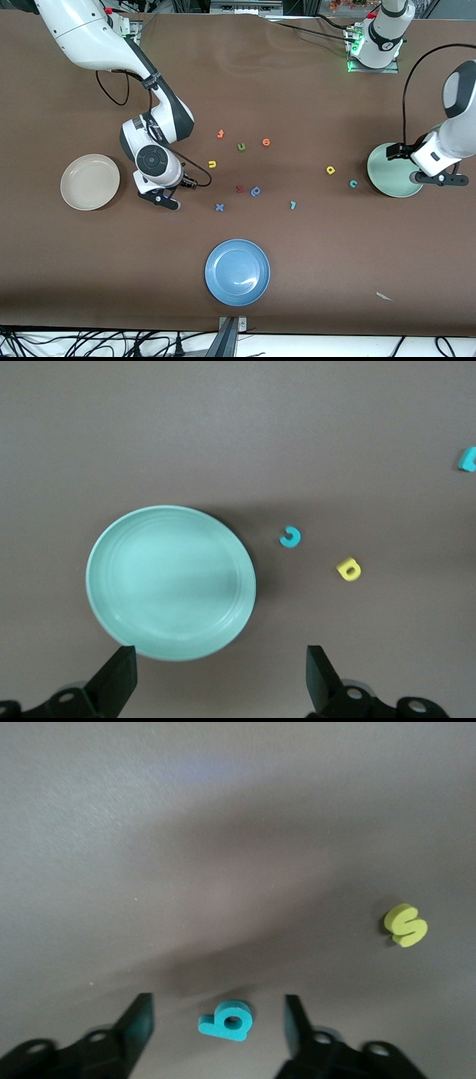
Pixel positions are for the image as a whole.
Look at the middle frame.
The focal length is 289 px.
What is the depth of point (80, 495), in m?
0.332
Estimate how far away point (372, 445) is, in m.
0.325
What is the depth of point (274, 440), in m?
0.321
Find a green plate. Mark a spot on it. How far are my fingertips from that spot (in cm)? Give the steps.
Where the fingertips would meet: at (222, 651), depth ~ 16.4 cm
Green plate: at (172, 582), depth ~ 35.8 cm
Ahead = object depth - fingertip depth = 35.8 - 16.4 = 19.4 cm
Right of the fingertips ~ -7.4 cm
Down from the fingertips ~ -1.3 cm
Straight-line distance = sqrt(ahead**2 + right**2 + down**2) = sqrt(19.4**2 + (-7.4)**2 + (-1.3)**2) = 20.8 cm
